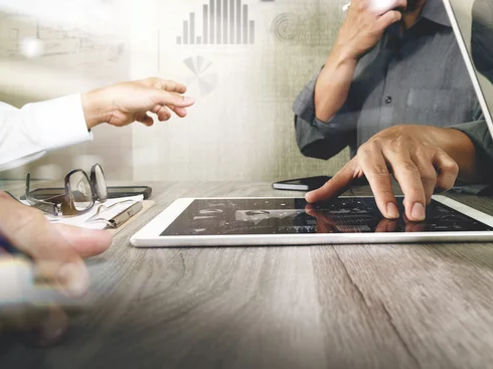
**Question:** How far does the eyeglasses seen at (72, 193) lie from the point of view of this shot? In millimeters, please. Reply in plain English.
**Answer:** Maybe 503 mm.

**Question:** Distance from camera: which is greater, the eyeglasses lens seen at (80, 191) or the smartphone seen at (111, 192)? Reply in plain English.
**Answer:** The smartphone lies farther out.

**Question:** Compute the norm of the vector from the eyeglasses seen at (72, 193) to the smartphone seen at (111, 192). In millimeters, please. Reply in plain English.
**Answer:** The distance is about 129 mm.

